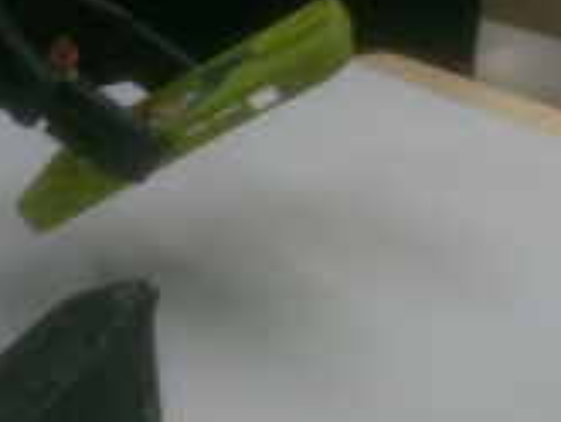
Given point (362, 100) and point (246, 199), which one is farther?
point (362, 100)

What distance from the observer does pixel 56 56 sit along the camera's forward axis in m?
0.35

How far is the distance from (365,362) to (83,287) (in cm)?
14.6

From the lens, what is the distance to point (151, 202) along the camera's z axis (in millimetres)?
443

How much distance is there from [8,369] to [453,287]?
0.30 meters

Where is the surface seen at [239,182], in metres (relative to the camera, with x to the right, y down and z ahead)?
(-0.024, -0.017, 0.464)

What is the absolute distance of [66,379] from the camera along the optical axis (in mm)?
72

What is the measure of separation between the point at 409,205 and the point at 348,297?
0.10 m

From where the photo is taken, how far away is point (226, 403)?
285mm

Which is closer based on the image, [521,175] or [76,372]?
[76,372]

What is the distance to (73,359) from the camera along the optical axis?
0.07 m

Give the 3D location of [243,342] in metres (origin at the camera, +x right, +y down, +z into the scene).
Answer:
(-0.015, 0.057, 0.320)

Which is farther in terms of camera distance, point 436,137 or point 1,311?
point 436,137

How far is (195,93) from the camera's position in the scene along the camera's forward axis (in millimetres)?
319

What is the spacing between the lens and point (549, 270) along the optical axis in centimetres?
35.6

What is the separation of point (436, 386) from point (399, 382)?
15 millimetres

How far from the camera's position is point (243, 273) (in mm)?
369

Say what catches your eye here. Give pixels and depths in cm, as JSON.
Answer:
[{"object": "phone case", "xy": [188, 110], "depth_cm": 29.7}]
